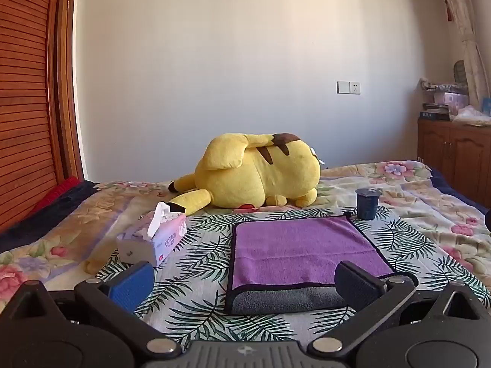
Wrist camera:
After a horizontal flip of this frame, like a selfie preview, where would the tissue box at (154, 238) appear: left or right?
right
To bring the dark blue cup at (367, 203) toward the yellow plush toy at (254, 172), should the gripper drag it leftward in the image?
yes
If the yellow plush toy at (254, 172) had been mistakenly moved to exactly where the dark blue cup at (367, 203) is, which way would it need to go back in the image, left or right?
left
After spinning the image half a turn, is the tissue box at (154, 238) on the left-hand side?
no
